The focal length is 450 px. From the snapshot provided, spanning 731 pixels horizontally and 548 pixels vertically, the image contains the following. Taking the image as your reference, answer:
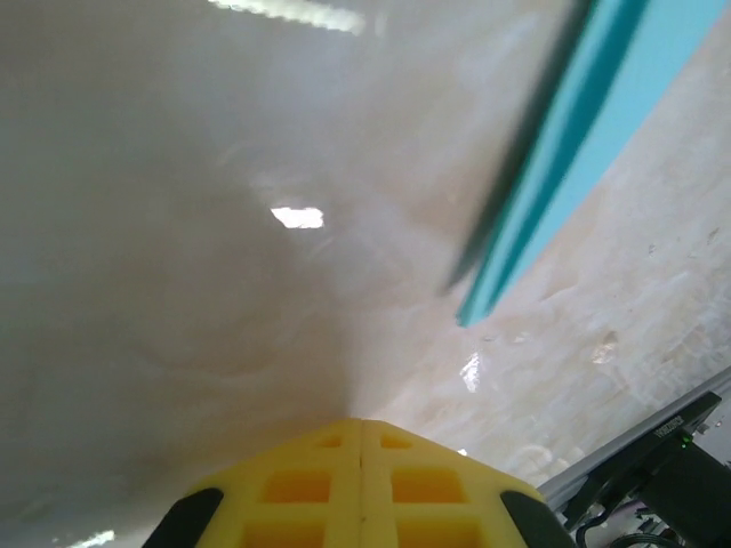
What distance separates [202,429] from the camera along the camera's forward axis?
0.250 ft

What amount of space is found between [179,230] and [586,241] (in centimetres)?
9.8

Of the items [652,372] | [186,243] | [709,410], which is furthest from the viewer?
[709,410]

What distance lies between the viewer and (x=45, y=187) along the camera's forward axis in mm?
45

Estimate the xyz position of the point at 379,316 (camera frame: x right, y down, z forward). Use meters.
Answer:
(0.004, 0.007, 0.085)

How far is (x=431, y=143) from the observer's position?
6.9 centimetres

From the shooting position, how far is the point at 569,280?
0.119m

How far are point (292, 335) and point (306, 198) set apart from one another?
0.025 metres

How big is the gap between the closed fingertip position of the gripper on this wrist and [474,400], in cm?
4.8

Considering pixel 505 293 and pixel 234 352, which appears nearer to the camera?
pixel 234 352

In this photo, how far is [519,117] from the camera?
76 millimetres

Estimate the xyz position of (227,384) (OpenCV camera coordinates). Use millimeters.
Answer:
(-21, 17, 74)

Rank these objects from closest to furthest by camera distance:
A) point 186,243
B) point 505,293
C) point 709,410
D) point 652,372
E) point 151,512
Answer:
point 186,243, point 151,512, point 505,293, point 652,372, point 709,410

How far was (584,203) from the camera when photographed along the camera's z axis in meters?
0.102

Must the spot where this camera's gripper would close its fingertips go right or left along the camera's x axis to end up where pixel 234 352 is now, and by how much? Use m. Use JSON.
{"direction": "left", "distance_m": 0.020}

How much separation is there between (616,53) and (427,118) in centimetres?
3.8

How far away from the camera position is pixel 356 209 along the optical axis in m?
0.068

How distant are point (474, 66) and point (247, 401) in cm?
6.5

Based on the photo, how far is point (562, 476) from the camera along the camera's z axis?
26.7cm

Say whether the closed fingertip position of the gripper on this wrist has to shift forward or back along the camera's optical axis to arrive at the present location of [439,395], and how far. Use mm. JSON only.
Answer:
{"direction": "forward", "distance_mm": 22}

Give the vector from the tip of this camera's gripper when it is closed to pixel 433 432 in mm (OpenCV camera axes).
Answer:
(20, 9, 33)

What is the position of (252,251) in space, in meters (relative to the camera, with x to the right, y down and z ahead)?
(-0.015, -0.004, 0.062)

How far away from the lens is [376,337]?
0.289 feet

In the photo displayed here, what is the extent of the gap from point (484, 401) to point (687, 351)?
18.9cm

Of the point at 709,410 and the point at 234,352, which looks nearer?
the point at 234,352

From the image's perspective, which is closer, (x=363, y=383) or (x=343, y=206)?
(x=343, y=206)
